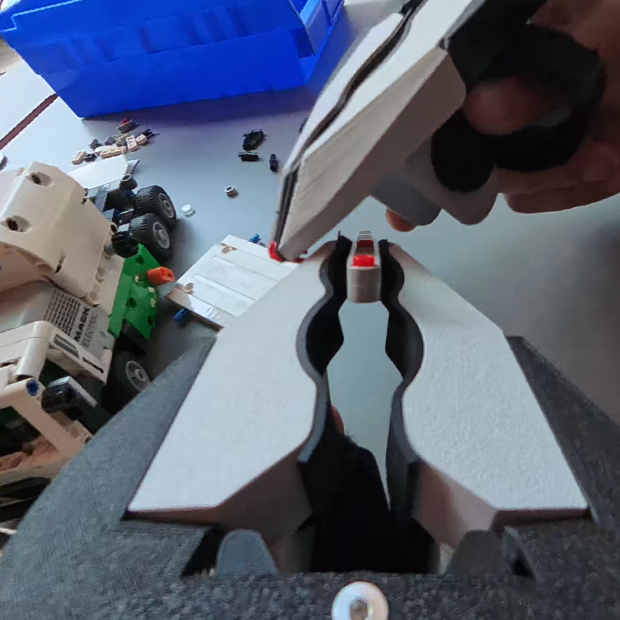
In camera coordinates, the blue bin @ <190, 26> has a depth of 0.393 m.
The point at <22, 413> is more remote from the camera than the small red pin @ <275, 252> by 0.050 m.
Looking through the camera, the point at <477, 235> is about 0.241 m away.
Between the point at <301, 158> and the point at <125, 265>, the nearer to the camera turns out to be the point at <301, 158>.
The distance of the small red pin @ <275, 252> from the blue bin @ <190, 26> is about 0.362 m.
